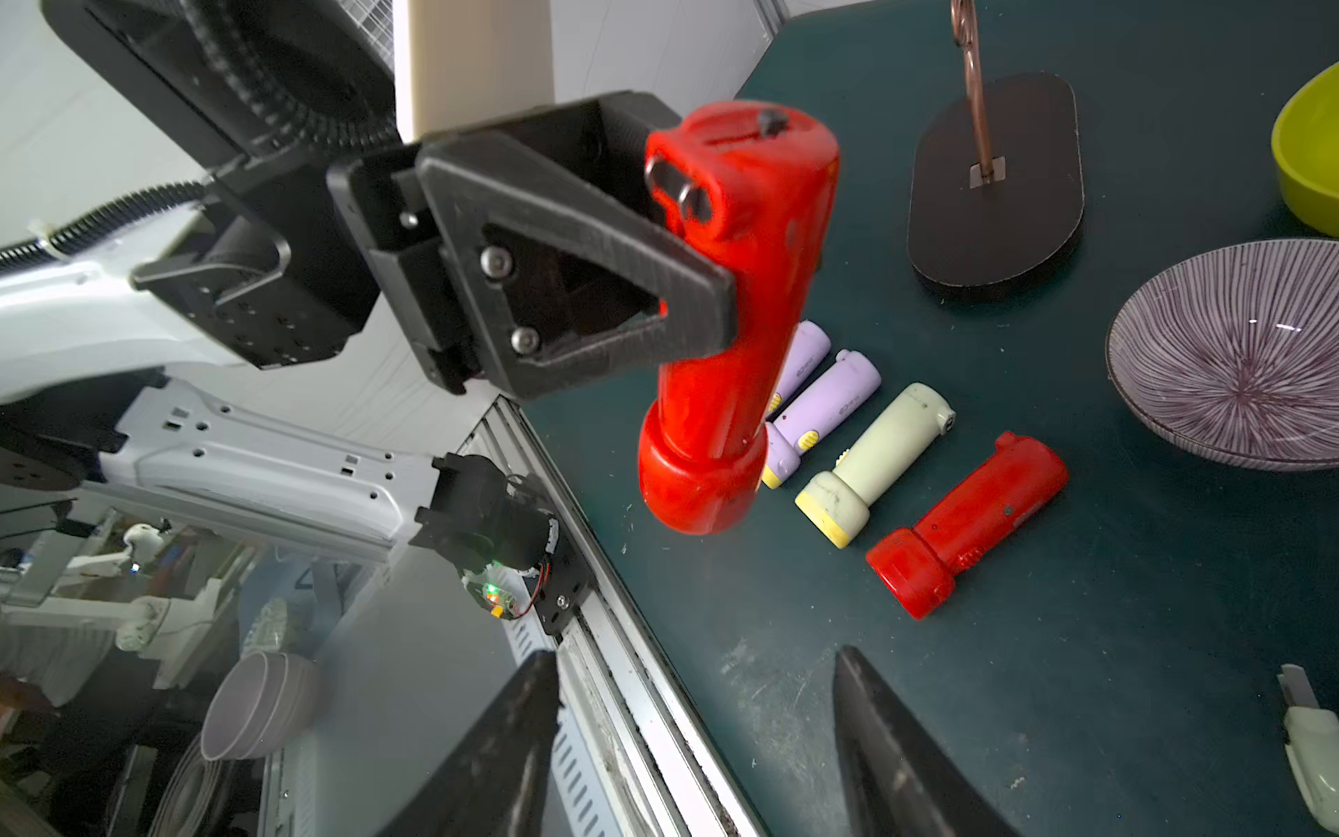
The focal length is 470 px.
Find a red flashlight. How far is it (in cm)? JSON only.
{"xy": [741, 169], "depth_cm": 9.5}
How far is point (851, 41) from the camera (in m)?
0.632
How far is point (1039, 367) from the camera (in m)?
0.326
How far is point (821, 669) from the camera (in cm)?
31.9
